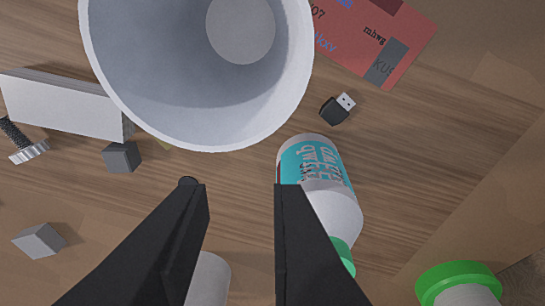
1. Tell me how far into the scene the card at (370, 36) sits, measured from the camera. [centimeters] Roughly is fine.
19 centimeters.
2. Guess how far the cube at (122, 156) is from the lens. [centimeters] Roughly is fine.
22 centimeters.
3. Say which is nearer to the lens: the bottle at (324, 188) or the block at (63, 104).
The bottle.
4. Say the depth of the cup at (202, 65). [centimeters] Roughly is fine.
16 centimeters.
5. Determine whether the point at (248, 209) is positioned at a distance of less than 60 centimeters from the camera. Reply YES or NO.
YES.
